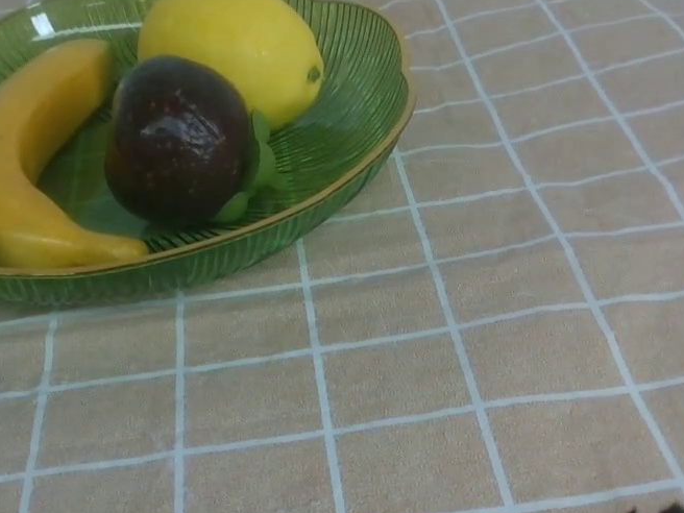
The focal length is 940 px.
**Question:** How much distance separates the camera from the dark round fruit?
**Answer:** 13.8 in.

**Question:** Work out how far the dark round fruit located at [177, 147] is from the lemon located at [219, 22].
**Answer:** 3.3 in.

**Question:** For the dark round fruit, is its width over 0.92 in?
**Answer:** Yes.

